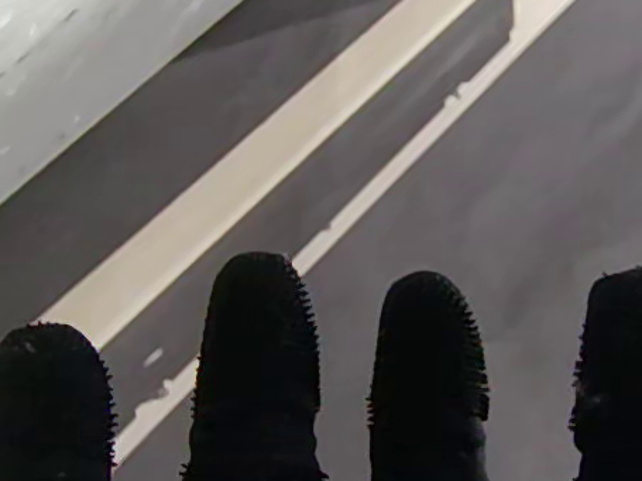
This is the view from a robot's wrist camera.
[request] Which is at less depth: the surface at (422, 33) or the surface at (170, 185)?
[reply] The surface at (170, 185) is nearer the lens.
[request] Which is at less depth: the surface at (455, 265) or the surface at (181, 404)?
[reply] The surface at (181, 404) is nearer the lens.
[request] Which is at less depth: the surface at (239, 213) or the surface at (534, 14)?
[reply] The surface at (239, 213) is nearer the lens.
